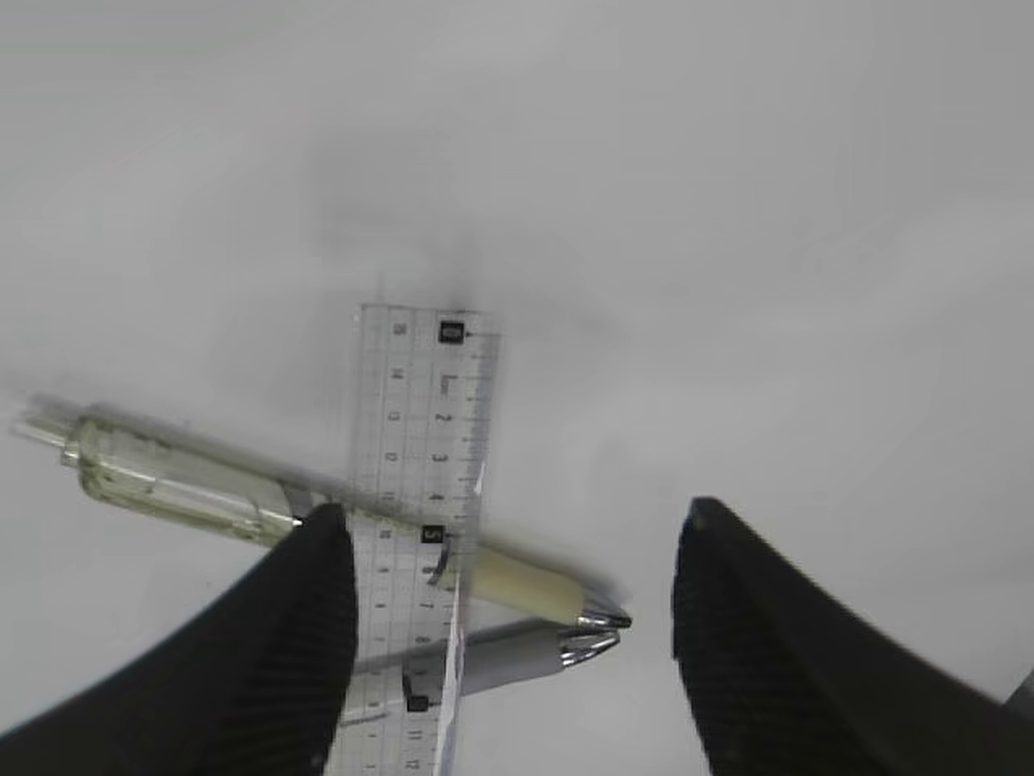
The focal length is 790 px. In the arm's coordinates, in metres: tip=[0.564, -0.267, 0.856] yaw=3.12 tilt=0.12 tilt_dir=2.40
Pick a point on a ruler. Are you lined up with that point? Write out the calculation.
Ruler: at (425, 359)
Going straight down, the gripper lands at: (485, 351)
Error right in the picture: about -0.013 m
Error up in the picture: about -0.002 m
Picture right, in the arm's axes = (cos(yaw), sin(yaw)) = (cos(3.12), sin(3.12)) = (-1.000, 0.022)
Picture up, in the arm's axes = (-sin(yaw), cos(yaw)) = (-0.022, -1.000)
Move = error right * picture right + error up * picture up = -0.013 * (-1.000, 0.022) + (-0.002) * (-0.022, -1.000) = (0.013, 0.002) m
Target = tip + move = (0.564, -0.267) + (0.013, 0.002) = (0.577, -0.265) m
Distance to move = sqrt(0.013^2 + 0.002^2) = 0.013 m
Lined up (within 0.02 m)? 0.013 < 0.02, so yes
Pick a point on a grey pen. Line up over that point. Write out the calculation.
Grey pen: at (393, 686)
Going straight down, the gripper lands at: (485, 351)
Error right in the picture: about -0.025 m
Error up in the picture: about -0.089 m
Picture right, in the arm's axes = (cos(yaw), sin(yaw)) = (cos(3.12), sin(3.12)) = (-1.000, 0.022)
Picture up, in the arm's axes = (-sin(yaw), cos(yaw)) = (-0.022, -1.000)
Move = error right * picture right + error up * picture up = -0.025 * (-1.000, 0.022) + (-0.089) * (-0.022, -1.000) = (0.027, 0.088) m
Target = tip + move = (0.564, -0.267) + (0.027, 0.088) = (0.591, -0.179) m
Distance to move = sqrt(0.027^2 + 0.088^2) = 0.092 m
Already lined up (within 0.02 m)? 0.092 >= 0.02, so no
